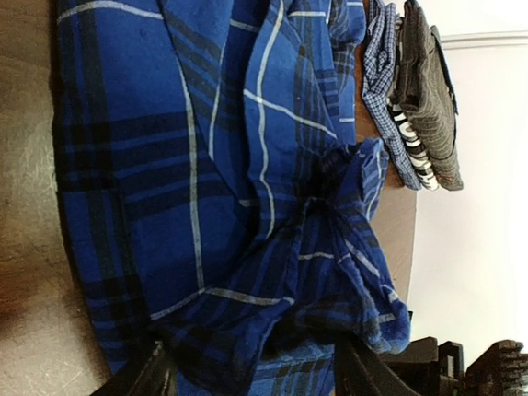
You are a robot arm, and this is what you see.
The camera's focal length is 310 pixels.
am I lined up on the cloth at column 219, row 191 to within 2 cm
No.
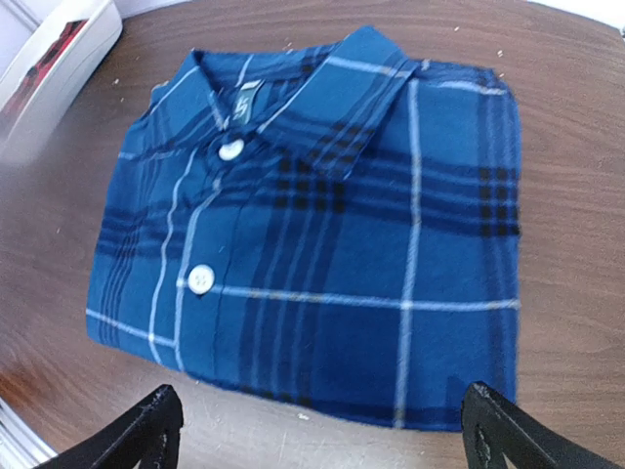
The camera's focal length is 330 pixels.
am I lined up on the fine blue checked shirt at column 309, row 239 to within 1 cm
No.
